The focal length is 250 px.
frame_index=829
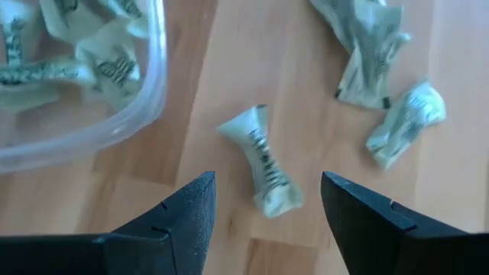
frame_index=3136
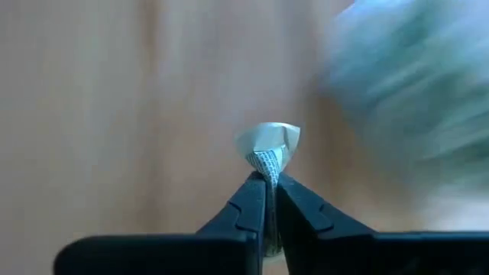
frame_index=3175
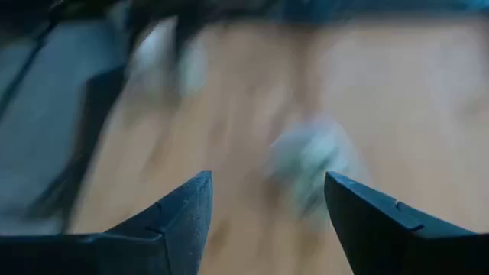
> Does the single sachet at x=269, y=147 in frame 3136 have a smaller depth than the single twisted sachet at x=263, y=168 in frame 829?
yep
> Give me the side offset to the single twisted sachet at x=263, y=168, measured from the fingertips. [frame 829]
0.2 cm left
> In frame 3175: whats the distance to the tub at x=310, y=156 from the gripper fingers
31.5 cm
